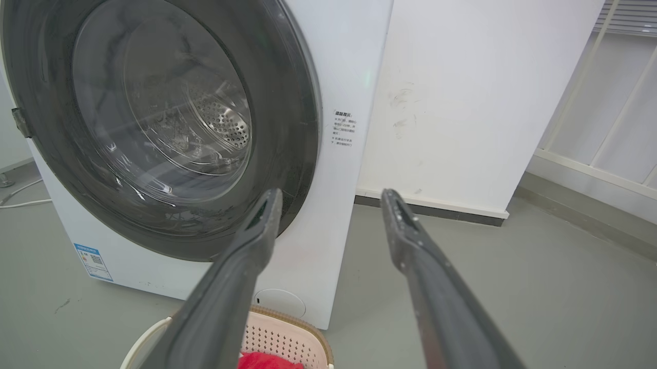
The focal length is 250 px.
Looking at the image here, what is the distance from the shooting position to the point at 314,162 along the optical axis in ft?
1.044

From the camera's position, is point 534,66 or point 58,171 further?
point 534,66

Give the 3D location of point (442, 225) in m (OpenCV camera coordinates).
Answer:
(0.464, 0.183, 1.005)

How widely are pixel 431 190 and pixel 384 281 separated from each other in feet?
1.439

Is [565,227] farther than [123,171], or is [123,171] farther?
[565,227]

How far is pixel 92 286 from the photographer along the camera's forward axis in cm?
63.0

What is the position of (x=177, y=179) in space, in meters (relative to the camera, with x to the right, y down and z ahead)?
(-0.272, -0.001, 0.459)

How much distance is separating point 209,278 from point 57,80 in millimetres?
507

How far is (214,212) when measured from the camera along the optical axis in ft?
1.369

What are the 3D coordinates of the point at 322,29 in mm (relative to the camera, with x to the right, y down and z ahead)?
(-5, -178, 298)

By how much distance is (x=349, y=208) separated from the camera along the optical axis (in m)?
0.407

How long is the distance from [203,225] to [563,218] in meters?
1.515

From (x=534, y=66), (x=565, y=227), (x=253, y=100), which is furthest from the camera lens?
(x=565, y=227)

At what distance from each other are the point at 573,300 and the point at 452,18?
92.9cm

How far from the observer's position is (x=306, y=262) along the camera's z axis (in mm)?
477

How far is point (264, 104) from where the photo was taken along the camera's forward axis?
31.3 centimetres

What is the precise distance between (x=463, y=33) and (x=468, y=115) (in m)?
0.253

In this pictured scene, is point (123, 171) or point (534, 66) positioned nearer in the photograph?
point (123, 171)

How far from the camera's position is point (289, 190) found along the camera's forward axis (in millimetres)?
343

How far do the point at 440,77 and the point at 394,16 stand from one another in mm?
236

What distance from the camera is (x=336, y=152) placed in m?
0.365

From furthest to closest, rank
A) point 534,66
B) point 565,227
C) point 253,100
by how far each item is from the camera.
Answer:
1. point 565,227
2. point 534,66
3. point 253,100

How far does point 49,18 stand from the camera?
315mm
